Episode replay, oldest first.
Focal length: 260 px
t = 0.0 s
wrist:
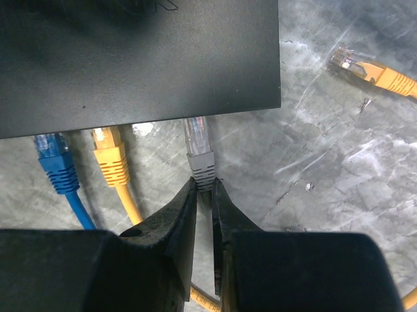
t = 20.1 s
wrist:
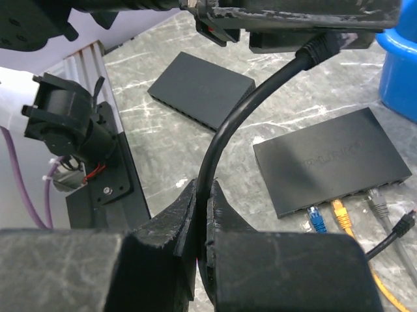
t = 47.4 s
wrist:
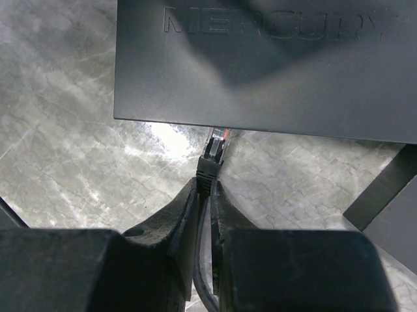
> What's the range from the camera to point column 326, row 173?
14.7 centimetres
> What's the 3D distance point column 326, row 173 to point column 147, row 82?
11.0 centimetres
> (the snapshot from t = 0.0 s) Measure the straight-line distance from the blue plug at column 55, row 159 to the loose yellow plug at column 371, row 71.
16.1 centimetres
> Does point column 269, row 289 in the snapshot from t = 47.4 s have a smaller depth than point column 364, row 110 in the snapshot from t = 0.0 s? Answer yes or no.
Yes
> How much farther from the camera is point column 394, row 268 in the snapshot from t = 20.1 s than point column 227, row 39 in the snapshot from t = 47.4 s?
15.5 centimetres
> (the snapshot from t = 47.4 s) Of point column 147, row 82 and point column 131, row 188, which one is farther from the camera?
Point column 131, row 188
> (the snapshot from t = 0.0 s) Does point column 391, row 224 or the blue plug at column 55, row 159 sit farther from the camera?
Point column 391, row 224
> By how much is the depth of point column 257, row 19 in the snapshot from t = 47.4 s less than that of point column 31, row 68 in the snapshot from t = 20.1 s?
46.3 centimetres
